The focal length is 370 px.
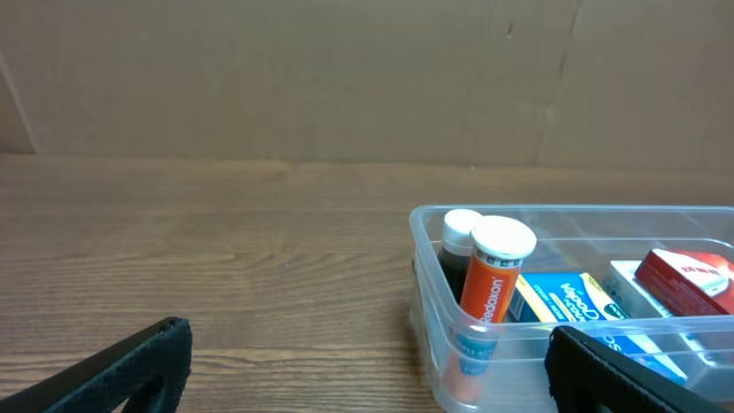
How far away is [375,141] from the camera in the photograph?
60.6 centimetres

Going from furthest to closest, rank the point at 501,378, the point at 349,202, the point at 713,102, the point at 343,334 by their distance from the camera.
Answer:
the point at 713,102 → the point at 349,202 → the point at 343,334 → the point at 501,378

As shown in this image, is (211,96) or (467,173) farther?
(467,173)

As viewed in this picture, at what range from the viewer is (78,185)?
19.43 inches

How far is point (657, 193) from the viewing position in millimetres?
598

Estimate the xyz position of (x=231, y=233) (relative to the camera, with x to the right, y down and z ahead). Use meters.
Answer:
(-0.156, 0.029, 0.422)

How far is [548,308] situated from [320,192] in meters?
0.324

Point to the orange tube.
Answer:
(493, 281)

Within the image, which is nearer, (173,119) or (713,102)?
(173,119)

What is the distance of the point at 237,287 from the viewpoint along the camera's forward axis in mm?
349

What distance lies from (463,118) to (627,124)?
297 millimetres

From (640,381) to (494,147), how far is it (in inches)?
23.93

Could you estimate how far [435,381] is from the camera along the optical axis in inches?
10.14

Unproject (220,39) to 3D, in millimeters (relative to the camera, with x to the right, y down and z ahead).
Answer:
(-203, -231, 508)

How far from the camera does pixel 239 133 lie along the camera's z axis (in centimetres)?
57.5

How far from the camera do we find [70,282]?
339mm

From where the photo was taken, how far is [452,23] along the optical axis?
532mm

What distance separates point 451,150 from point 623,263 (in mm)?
339
